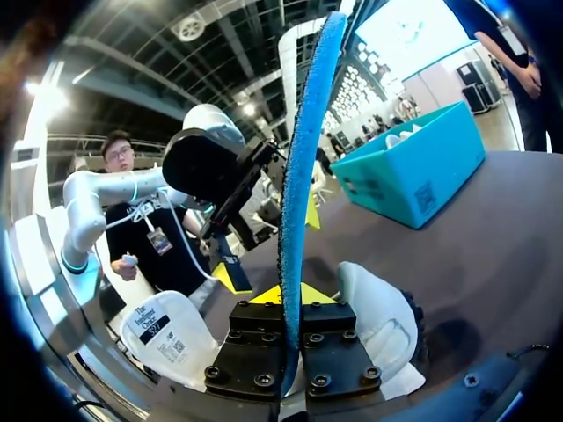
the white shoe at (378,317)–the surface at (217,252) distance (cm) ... 16.0
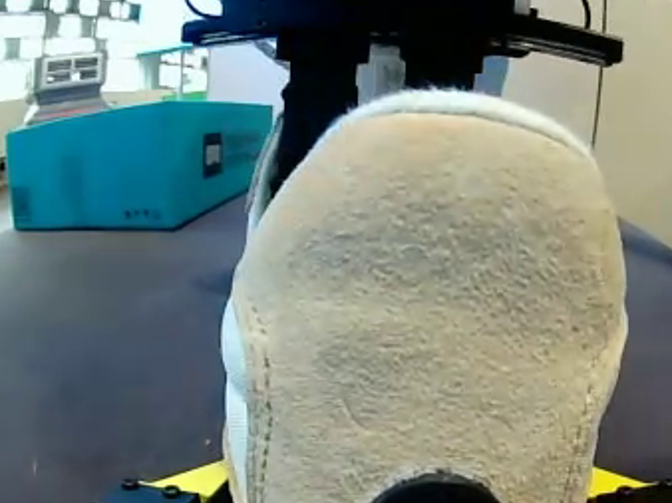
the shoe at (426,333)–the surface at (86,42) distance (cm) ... 472.5
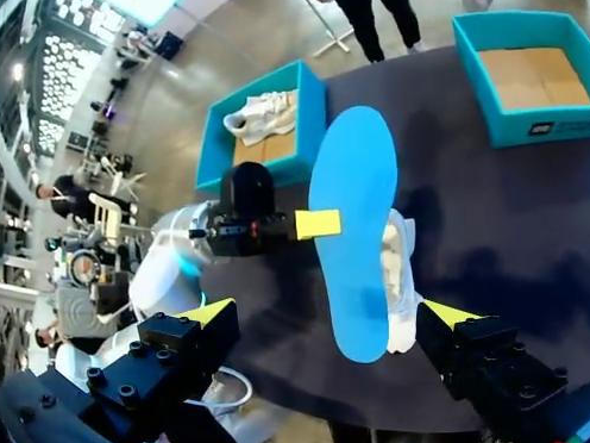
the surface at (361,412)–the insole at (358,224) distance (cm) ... 53.4
